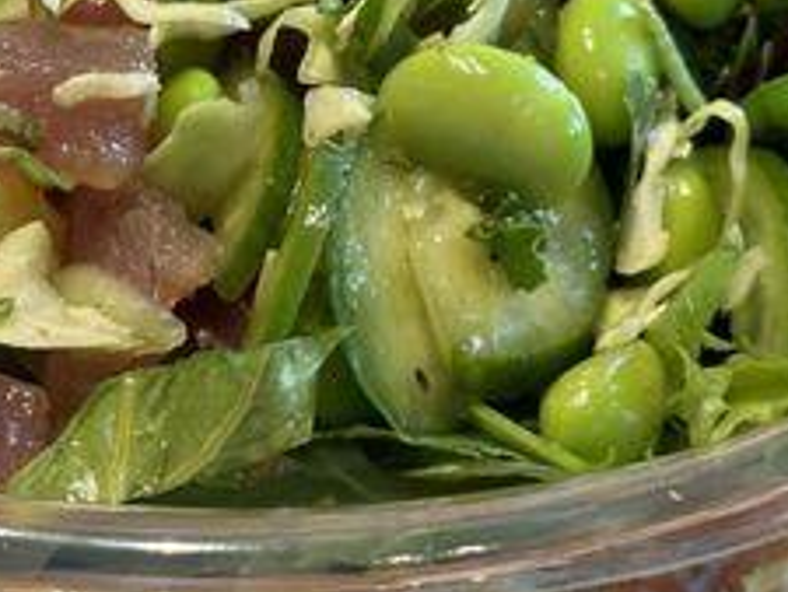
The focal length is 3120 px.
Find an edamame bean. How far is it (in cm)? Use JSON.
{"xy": [488, 120], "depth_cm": 25.7}
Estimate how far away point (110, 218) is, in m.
0.263
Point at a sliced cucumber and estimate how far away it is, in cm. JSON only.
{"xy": [386, 303], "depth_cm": 25.7}
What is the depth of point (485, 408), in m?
0.258
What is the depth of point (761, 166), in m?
0.274
